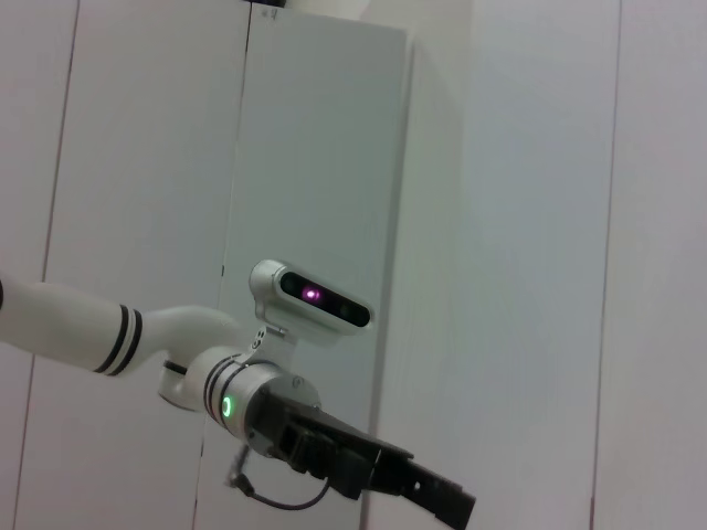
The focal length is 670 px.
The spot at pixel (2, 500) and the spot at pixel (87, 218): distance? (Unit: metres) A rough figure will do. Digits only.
0.6
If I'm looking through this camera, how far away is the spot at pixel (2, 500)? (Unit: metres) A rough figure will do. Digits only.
1.3
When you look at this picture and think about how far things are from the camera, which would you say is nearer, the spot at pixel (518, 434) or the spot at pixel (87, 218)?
spot at pixel (518, 434)
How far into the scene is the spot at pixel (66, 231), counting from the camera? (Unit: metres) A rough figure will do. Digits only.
1.2
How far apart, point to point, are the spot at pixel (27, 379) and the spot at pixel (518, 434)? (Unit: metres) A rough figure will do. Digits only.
0.9
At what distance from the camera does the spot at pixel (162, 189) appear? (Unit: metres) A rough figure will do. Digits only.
1.3
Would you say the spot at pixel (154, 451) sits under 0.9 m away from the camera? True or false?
False.
